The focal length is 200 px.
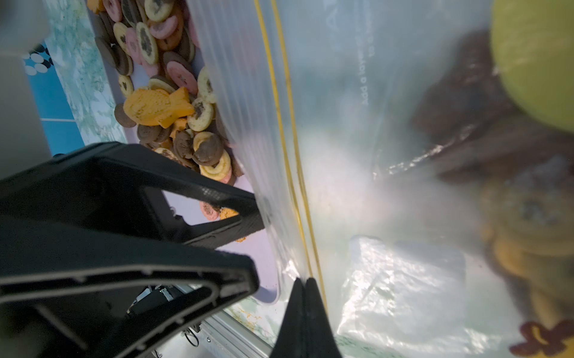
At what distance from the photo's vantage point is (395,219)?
4.84 inches

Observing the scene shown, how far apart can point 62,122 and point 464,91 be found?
0.73 m

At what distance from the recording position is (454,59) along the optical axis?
3.24 inches

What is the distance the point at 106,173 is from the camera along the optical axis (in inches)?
4.03

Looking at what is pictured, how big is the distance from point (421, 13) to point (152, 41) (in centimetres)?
20.2

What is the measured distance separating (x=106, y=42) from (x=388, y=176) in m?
0.33

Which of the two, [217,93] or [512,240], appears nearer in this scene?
[512,240]

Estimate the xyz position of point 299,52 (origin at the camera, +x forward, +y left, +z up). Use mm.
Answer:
(122, -8, 73)

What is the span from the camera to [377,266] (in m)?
0.14

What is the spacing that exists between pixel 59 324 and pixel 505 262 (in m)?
0.19

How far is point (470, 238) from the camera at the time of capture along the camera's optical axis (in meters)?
0.10

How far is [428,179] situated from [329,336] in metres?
0.09

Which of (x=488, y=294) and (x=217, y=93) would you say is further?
(x=217, y=93)

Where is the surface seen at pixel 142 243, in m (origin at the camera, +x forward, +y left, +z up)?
(0.069, 0.047, -0.020)

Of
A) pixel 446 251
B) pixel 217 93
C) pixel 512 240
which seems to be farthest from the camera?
pixel 217 93

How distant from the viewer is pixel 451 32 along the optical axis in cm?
8.1

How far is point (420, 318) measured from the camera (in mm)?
134

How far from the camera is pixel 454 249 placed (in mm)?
110

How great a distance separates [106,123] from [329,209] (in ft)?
1.41

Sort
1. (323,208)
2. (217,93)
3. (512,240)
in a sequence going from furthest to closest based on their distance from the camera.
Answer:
(217,93) → (323,208) → (512,240)

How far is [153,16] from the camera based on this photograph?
0.17 m

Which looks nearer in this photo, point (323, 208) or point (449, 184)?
point (449, 184)

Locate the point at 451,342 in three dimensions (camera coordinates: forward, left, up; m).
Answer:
(0.126, -0.107, -0.100)
